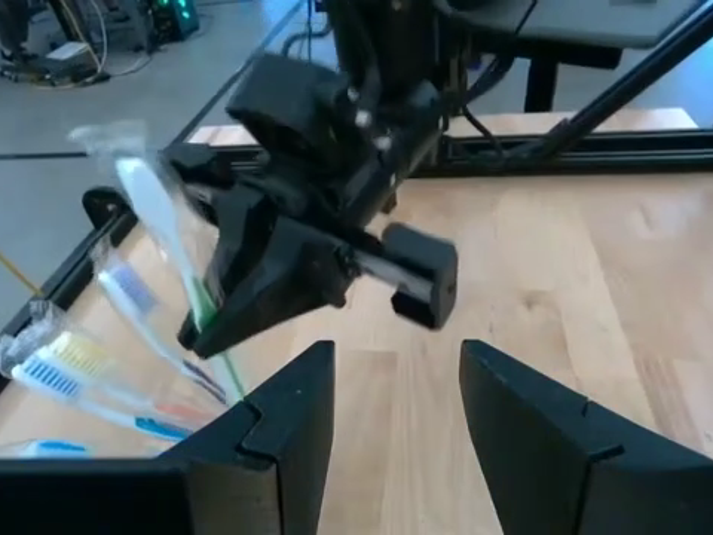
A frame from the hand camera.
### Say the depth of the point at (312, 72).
About 21.0 centimetres from the camera.

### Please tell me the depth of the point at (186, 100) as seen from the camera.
Depth: 335.1 centimetres.

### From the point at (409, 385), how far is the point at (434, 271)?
The distance is about 19.7 centimetres.

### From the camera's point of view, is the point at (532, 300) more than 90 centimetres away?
no

